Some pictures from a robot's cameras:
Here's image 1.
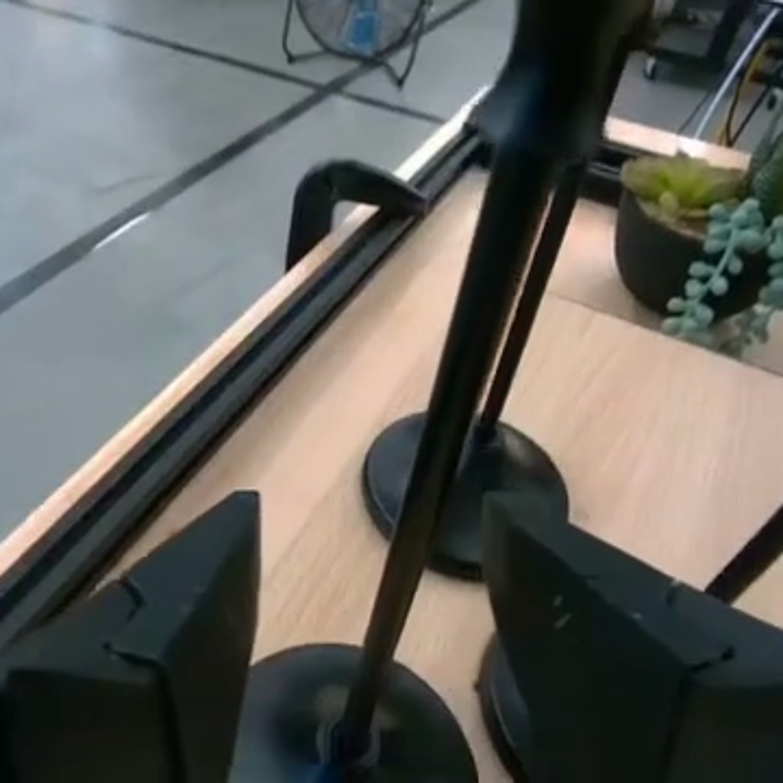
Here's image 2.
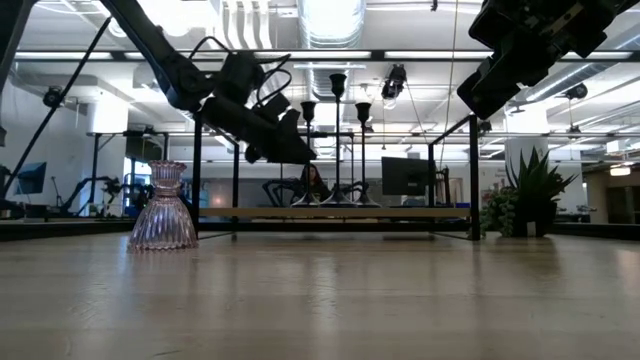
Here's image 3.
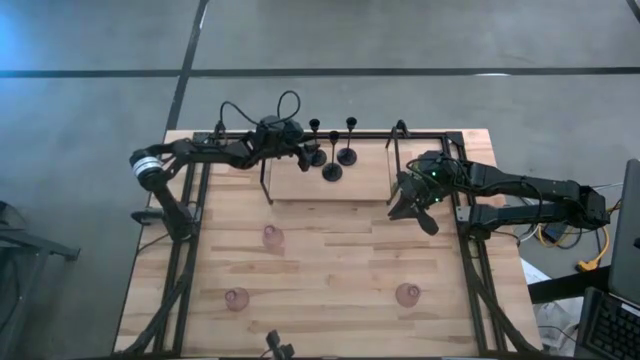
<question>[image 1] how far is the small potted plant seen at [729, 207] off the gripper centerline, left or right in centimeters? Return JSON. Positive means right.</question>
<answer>{"right_cm": 21.0}</answer>
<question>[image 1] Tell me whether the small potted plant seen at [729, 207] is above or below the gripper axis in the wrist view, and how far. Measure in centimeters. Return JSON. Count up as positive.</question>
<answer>{"up_cm": 2.8}</answer>
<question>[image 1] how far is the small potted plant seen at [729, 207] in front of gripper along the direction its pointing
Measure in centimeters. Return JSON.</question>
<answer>{"estimate_cm": 28.5}</answer>
